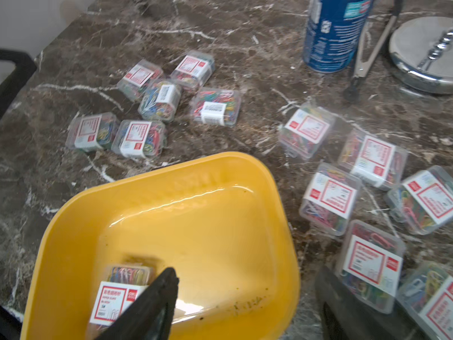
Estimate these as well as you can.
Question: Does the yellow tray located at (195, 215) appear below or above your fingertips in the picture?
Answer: The yellow tray located at (195, 215) appears above the fingertips in the picture.

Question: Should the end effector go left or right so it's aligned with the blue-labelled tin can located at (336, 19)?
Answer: Right, that's it.

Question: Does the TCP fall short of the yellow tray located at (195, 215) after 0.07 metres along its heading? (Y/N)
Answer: Y.

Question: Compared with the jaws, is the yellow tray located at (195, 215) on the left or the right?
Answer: Hmm, left.

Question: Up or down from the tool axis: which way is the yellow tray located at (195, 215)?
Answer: It's down.

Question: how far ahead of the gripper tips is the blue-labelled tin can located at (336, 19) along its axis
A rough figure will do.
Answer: Still 10 inches.

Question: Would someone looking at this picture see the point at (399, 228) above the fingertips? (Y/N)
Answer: Y.

